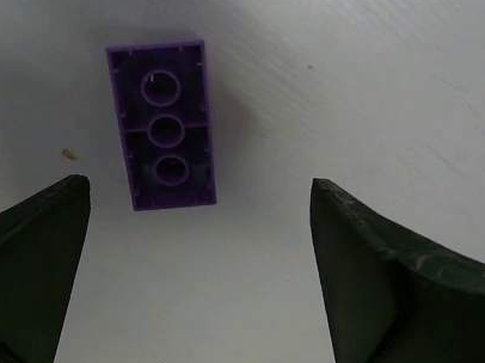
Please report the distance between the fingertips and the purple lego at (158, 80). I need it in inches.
1.5 in
